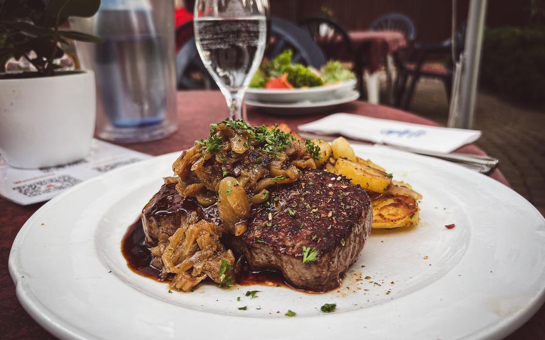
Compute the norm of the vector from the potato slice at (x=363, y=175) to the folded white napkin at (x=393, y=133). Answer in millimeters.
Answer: 133 millimetres.
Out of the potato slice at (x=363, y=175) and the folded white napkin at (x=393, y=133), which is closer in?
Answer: The potato slice.
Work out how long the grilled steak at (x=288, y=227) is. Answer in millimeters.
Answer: 133 millimetres.
